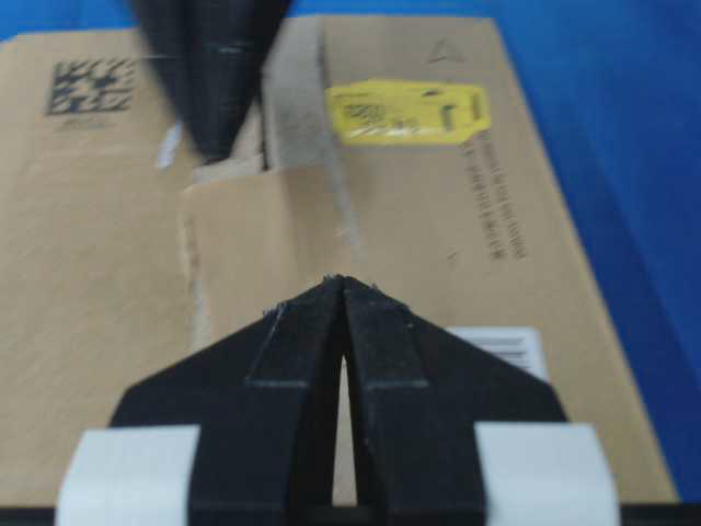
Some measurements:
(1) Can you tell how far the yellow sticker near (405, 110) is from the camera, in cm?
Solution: 27.2 cm
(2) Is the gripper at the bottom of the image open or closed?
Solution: The gripper appears to be closed.
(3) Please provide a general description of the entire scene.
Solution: A brown cardboard box bearing printed markings, a yellow label and a white label rests against a blue background. The dark fingers of a gripper with pale blocks on either side extend into view from the bottom, and a blurred dark object hangs over the box at the top.
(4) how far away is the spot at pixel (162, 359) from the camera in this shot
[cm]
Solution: 20.6 cm
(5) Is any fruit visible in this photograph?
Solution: No, there is none.
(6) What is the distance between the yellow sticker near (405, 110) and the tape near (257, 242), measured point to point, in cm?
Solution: 8.5 cm
